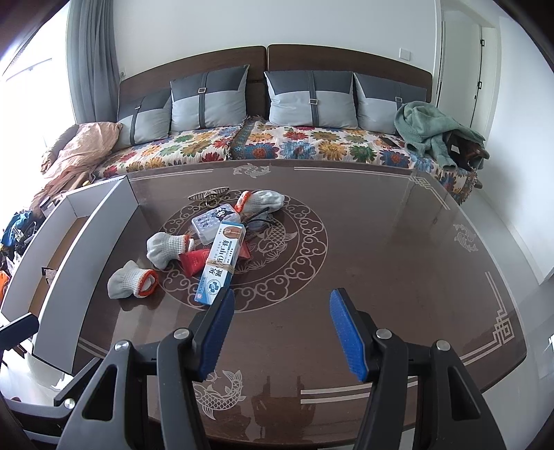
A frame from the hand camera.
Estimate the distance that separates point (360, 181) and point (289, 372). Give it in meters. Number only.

0.527

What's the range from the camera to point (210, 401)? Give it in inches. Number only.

8.2

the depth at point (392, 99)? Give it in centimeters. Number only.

106.3

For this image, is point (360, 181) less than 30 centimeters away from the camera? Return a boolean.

false

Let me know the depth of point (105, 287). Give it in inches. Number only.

12.7

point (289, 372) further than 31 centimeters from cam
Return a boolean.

false

